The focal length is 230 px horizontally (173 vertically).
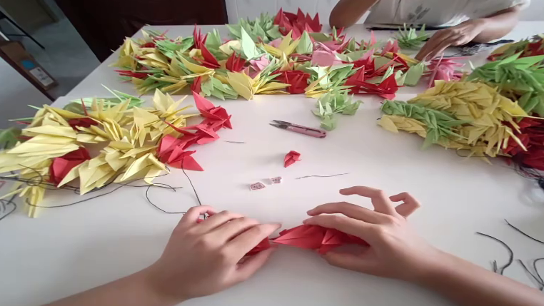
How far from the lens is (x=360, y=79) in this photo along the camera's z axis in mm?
500

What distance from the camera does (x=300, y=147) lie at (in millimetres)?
377

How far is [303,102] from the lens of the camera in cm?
48.1

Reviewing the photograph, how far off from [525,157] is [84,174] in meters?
0.64

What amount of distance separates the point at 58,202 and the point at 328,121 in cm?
43.3

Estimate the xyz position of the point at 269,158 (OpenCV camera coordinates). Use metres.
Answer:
(-0.004, 0.013, 0.363)

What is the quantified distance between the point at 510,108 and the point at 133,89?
2.177 feet

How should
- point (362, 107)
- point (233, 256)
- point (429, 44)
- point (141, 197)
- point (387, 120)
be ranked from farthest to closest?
point (429, 44), point (362, 107), point (387, 120), point (141, 197), point (233, 256)

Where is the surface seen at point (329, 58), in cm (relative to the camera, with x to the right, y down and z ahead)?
(12.6, -27.1, 53.3)

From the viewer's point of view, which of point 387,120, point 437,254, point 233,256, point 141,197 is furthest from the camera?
point 387,120

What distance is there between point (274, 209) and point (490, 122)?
1.086ft

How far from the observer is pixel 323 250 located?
217 mm

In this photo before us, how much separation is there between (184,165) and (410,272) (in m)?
0.33

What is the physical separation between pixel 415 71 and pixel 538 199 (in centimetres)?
39.8

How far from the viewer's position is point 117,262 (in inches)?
8.77

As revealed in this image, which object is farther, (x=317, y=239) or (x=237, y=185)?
(x=237, y=185)

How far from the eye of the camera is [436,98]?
1.282 ft

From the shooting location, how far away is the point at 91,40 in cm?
159.5

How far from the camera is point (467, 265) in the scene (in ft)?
0.66

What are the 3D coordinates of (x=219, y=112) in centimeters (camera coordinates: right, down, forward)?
(-9.4, -9.3, 42.2)

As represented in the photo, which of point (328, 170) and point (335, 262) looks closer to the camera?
point (335, 262)

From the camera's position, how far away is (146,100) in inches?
19.38
